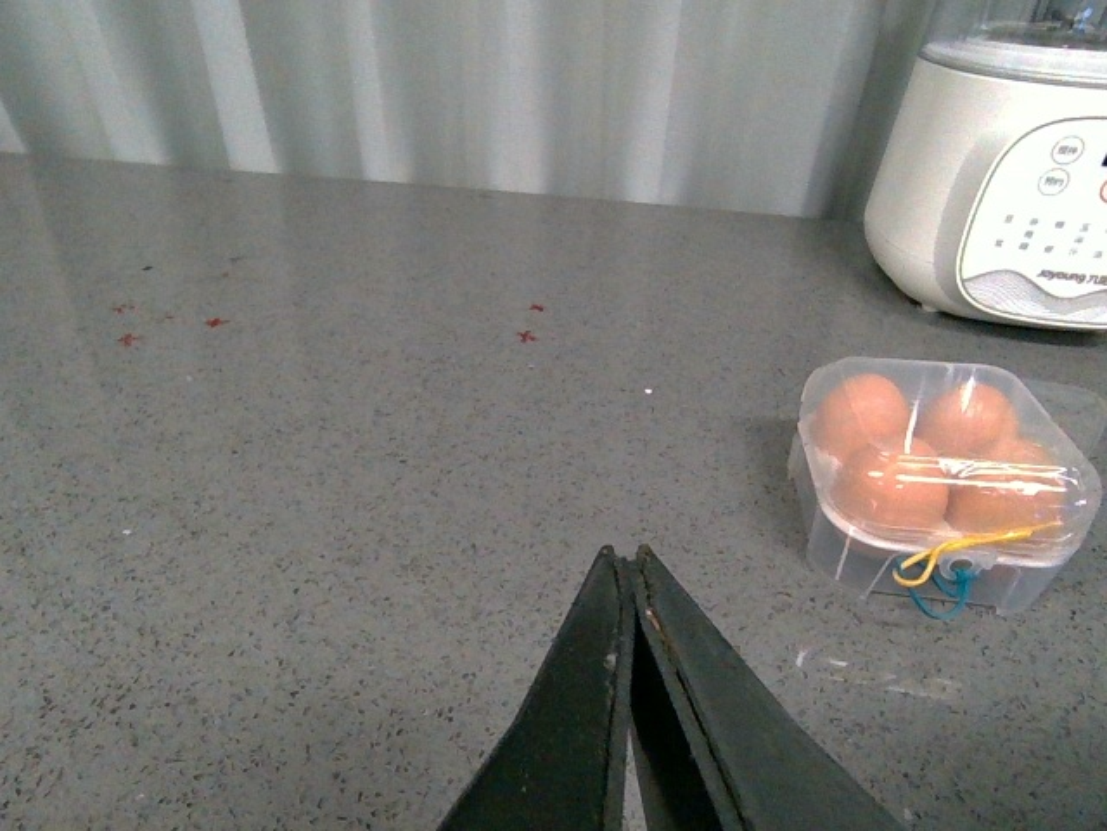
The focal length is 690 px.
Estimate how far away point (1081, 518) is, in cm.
25.9
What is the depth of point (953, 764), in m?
0.232
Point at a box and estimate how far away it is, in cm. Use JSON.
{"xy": [931, 457], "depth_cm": 26.9}
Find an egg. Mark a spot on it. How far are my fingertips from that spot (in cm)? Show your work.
Where the fingertips would meet: pixel (613, 571), depth ≈ 10.2 cm
Egg: pixel (862, 411), depth ≈ 30.6 cm
Ahead = object depth − fingertip depth = 30.6 − 10.2 = 20.4 cm
Right of the fingertips ≈ 12.9 cm
Down from the fingertips ≈ -2.8 cm
Distance = √(ahead² + right² + down²) = √(20.4² + 12.9² + (-2.8)²) = 24.3 cm
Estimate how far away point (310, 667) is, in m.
0.250
